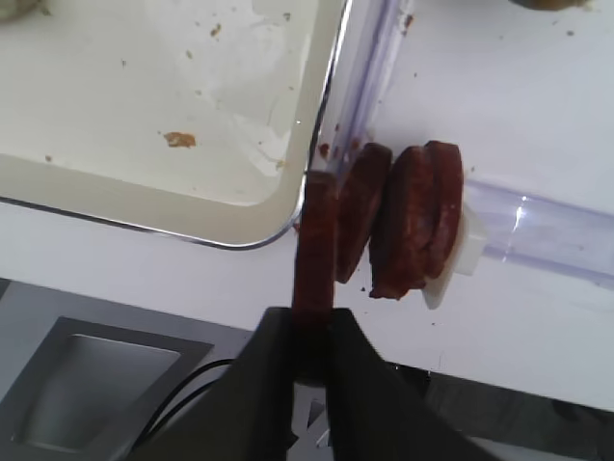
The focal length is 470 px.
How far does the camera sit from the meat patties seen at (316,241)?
~10.6 centimetres.
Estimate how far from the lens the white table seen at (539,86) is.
~19.8 centimetres.
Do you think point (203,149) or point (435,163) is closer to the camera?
Point (435,163).
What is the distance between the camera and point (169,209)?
~21.4 centimetres.
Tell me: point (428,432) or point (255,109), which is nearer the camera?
Point (428,432).
